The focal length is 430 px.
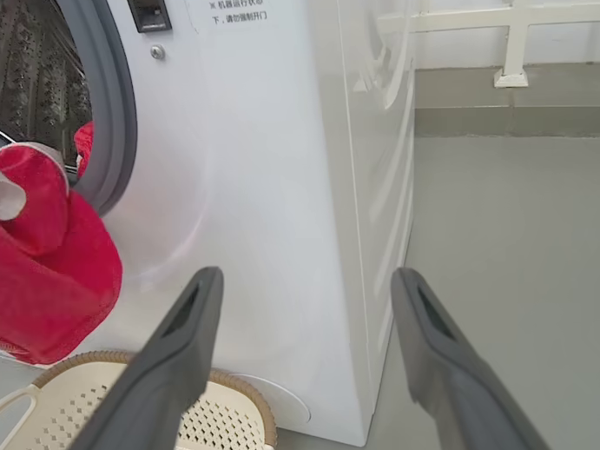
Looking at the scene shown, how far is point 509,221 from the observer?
2.553 feet

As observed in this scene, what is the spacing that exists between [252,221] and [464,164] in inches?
30.47

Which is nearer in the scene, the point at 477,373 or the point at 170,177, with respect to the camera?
the point at 477,373

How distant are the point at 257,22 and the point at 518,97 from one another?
97.9cm

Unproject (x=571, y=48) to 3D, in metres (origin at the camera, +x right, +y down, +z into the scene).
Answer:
(0.709, -0.462, 1.128)

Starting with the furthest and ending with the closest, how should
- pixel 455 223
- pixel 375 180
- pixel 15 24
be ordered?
pixel 455 223, pixel 15 24, pixel 375 180

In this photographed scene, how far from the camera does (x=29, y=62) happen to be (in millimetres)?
636

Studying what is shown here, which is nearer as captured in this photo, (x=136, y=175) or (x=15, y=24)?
(x=136, y=175)

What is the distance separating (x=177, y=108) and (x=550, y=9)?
1.029 metres

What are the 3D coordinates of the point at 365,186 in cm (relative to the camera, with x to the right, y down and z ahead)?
(5.3, -3.1, 35.0)

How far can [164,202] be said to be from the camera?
1.102ft

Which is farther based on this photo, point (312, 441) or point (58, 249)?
point (312, 441)

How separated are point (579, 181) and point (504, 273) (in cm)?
31.8

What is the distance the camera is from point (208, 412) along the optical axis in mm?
465

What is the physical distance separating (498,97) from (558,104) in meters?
0.129

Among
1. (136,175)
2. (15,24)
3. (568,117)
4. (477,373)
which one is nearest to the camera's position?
(477,373)

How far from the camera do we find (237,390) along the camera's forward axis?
0.418 meters

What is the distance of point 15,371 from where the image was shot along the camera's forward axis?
0.666 meters

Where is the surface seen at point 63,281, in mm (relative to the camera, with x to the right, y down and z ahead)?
(-163, 38, 287)

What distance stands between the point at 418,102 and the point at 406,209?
0.496 meters

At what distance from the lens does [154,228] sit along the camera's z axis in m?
0.358

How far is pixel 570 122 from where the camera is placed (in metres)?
0.952

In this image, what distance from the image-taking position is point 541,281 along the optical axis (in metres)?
0.650
